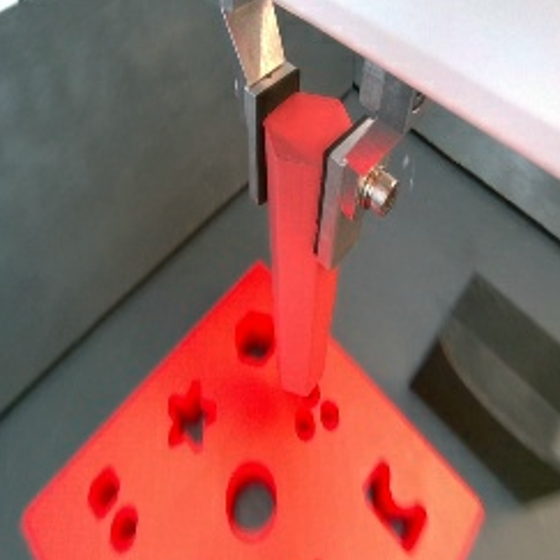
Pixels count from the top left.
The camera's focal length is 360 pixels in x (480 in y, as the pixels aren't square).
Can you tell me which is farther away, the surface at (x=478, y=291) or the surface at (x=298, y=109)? The surface at (x=478, y=291).
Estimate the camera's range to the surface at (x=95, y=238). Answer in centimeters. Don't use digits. Thirty-five centimetres.
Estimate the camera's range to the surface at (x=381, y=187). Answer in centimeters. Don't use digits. Eleven centimetres.
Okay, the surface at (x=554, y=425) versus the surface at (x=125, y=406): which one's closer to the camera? The surface at (x=125, y=406).
